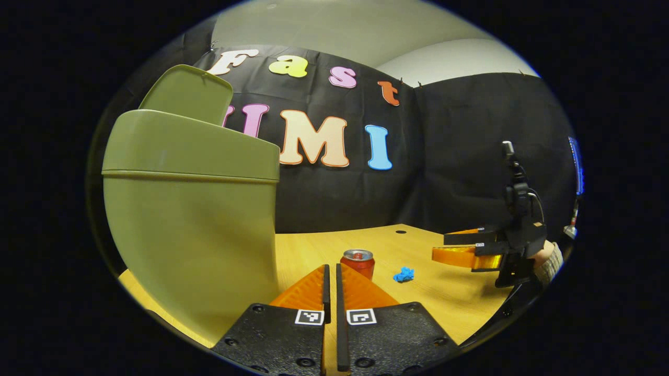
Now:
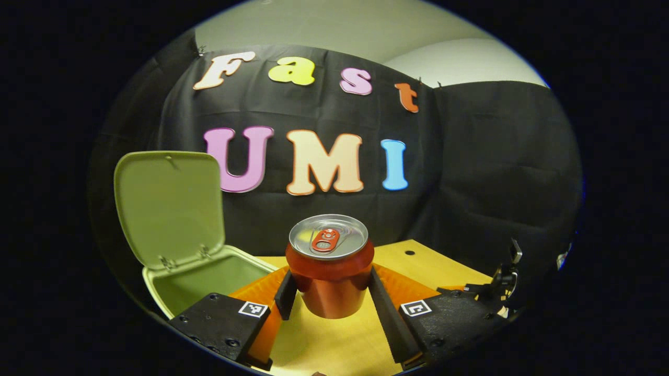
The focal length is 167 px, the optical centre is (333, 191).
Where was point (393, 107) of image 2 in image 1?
[376, 100]
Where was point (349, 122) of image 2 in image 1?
[336, 108]
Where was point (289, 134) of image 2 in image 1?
[282, 113]
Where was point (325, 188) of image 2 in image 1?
[312, 160]
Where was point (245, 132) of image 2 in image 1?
[244, 109]
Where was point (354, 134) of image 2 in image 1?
[340, 118]
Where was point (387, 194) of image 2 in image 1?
[372, 173]
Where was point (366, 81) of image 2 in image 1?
[351, 77]
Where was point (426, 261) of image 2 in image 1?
[418, 237]
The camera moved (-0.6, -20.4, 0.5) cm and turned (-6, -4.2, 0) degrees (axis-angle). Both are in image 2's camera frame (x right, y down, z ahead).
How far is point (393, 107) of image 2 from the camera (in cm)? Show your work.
Match in image 1: (376, 100)
Lens distortion: too large to triangulate
Estimated depth ~ 76.7 cm
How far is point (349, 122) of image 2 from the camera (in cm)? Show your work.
Match in image 1: (336, 108)
Lens distortion: too large to triangulate
Estimated depth ~ 69.2 cm
